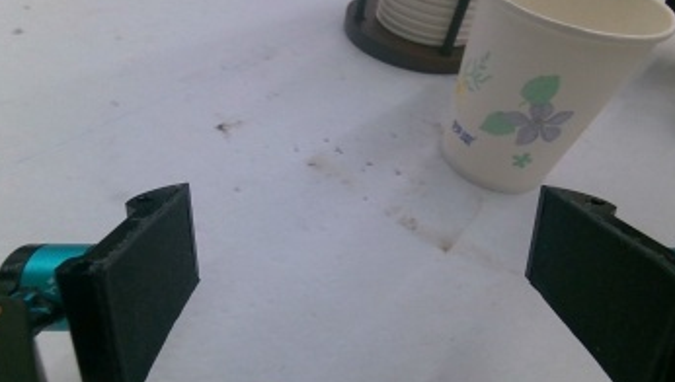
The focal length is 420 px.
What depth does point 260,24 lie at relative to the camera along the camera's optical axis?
0.966ft

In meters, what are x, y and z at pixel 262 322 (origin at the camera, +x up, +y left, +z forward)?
(-0.043, 0.025, 0.137)

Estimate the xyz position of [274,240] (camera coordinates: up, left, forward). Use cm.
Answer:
(-1.9, 2.4, 16.2)

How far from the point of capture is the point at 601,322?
0.078 meters

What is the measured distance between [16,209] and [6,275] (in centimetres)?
10.5

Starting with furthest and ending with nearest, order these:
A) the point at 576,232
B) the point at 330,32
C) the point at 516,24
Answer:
the point at 330,32 > the point at 516,24 > the point at 576,232

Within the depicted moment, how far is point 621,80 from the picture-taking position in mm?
158

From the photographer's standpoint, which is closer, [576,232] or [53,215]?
[576,232]

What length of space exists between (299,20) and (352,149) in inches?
5.76

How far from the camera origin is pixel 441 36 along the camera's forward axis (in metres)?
0.268

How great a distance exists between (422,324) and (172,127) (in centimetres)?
14.5

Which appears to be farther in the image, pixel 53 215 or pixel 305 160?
pixel 305 160

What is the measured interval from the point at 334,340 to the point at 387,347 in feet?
0.057

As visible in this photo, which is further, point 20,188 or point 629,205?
point 629,205

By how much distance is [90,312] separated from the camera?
2.46 inches

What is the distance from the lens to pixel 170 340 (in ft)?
0.420

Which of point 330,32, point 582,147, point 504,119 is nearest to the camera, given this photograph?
point 504,119

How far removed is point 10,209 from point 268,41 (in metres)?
0.180

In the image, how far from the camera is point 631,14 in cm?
17.8

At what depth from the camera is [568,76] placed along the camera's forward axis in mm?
153

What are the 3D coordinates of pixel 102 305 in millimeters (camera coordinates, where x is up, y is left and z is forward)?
(-17, 36, 63)

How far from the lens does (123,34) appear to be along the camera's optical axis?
0.260 m

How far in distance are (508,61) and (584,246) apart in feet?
0.319
